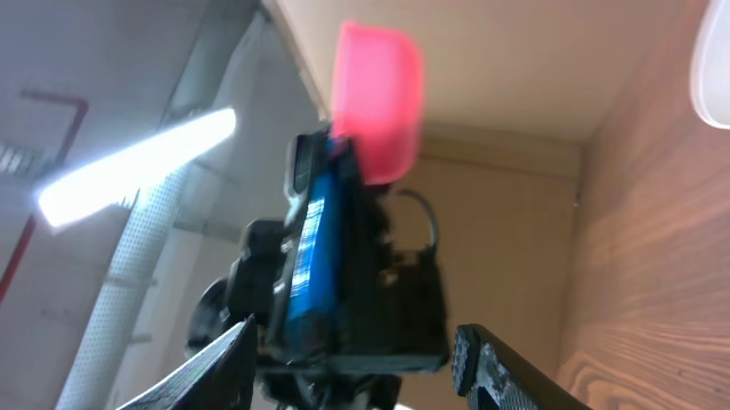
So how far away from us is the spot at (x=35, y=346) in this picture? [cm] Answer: Roughly 193.0 centimeters
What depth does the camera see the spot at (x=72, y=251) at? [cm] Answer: Roughly 199.5 centimeters
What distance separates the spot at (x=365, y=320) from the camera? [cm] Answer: Roughly 14.0 centimeters
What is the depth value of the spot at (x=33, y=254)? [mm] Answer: Roughly 2024 millimeters
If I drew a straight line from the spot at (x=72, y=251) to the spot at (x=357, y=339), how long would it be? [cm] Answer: Roughly 244.0 centimeters
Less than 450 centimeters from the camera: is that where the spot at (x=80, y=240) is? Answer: Yes
